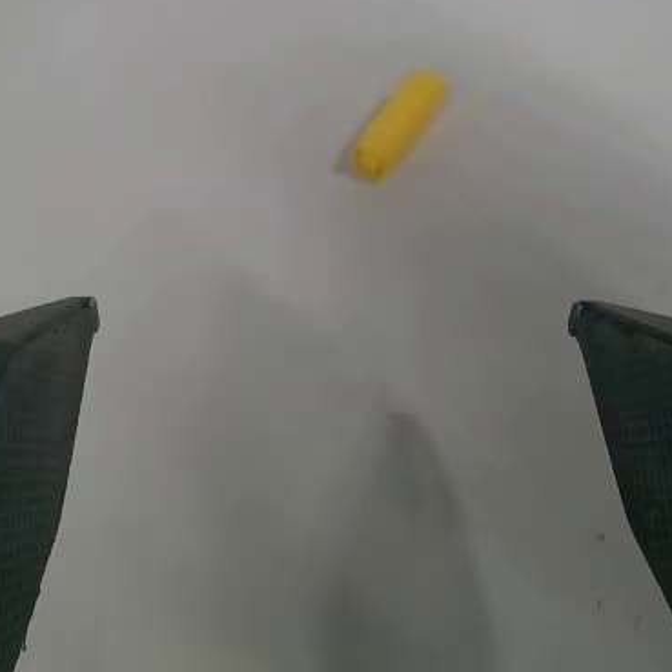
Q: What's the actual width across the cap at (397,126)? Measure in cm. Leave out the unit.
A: 1.3
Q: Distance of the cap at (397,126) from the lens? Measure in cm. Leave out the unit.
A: 17.4
